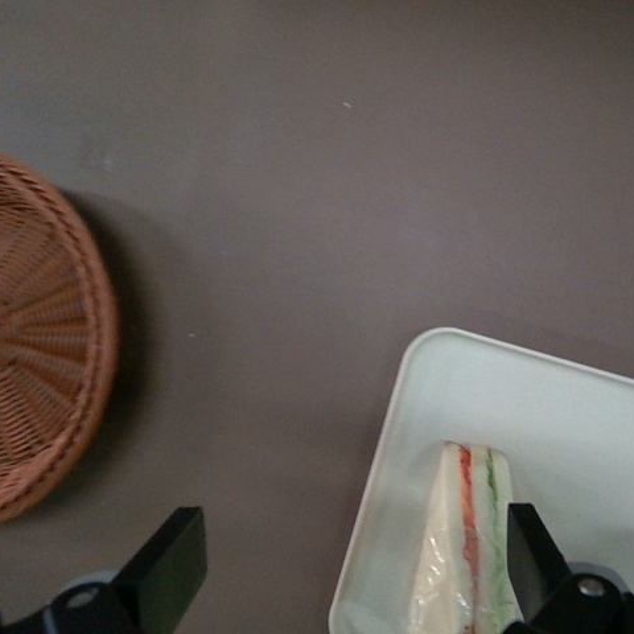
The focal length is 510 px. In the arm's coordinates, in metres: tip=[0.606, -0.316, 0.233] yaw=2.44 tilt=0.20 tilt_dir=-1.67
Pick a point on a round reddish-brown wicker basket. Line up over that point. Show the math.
Round reddish-brown wicker basket: pixel (38, 296)
Where the gripper would land: (408, 393)
Error right in the image: about -0.299 m
Error up in the image: about 0.080 m
Image right, in the arm's axes = (cos(yaw), sin(yaw)) = (cos(2.44), sin(2.44)) = (-0.764, 0.645)
Image up, in the arm's axes = (-sin(yaw), cos(yaw)) = (-0.645, -0.764)
Move = error right * image right + error up * image up = -0.299 * (-0.764, 0.645) + 0.080 * (-0.645, -0.764) = (0.177, -0.254) m
New position = tip + move = (0.606, -0.316) + (0.177, -0.254) = (0.783, -0.570) m
Distance to move = sqrt(0.177^2 + (-0.254)^2) = 0.310 m
Already lined up (within 0.02 m)? 0.310 >= 0.02, so no
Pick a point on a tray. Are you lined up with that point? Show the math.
Tray: pixel (632, 468)
Where the gripper would land: (408, 393)
Error right in the image: about 0.161 m
Error up in the image: about -0.055 m
Image right, in the arm's axes = (cos(yaw), sin(yaw)) = (cos(2.44), sin(2.44)) = (-0.764, 0.645)
Image up, in the arm's axes = (-sin(yaw), cos(yaw)) = (-0.645, -0.764)
Move = error right * image right + error up * image up = 0.161 * (-0.764, 0.645) + (-0.055) * (-0.645, -0.764) = (-0.088, 0.146) m
New position = tip + move = (0.606, -0.316) + (-0.088, 0.146) = (0.518, -0.170) m
Distance to move = sqrt((-0.088)^2 + 0.146^2) = 0.170 m
Lined up (within 0.02 m)? 0.170 >= 0.02, so no
